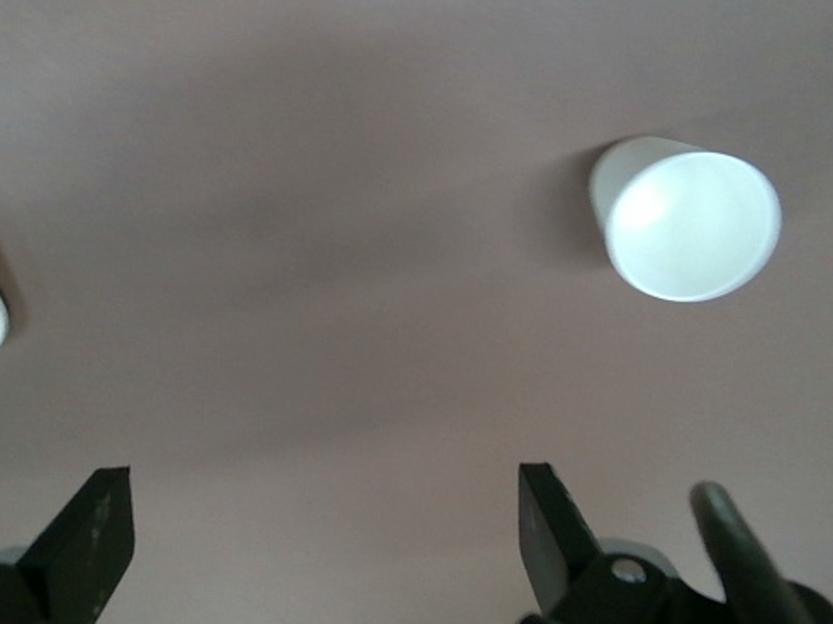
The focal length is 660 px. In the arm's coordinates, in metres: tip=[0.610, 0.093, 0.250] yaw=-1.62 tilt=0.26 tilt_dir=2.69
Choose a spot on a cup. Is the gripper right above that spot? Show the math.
Cup: pixel (713, 229)
Spot straight below the gripper: (388, 191)
Offset right in the picture: about 0.167 m
Offset up in the picture: about 0.001 m
Picture right, in the arm's axes = (cos(yaw), sin(yaw)) = (cos(-1.62), sin(-1.62)) = (-0.049, -0.999)
Picture up, in the arm's axes = (-sin(yaw), cos(yaw)) = (0.999, -0.049)
Move = offset right * picture right + offset up * picture up = 0.167 * (-0.049, -0.999) + 0.001 * (0.999, -0.049) = (-0.007, -0.167) m
Goal = tip + move = (0.610, 0.093) + (-0.007, -0.167) = (0.603, -0.074) m
Length of the move = sqrt((-0.007)^2 + (-0.167)^2) = 0.167 m
Lined up (within 0.02 m)? 0.167 >= 0.02, so no
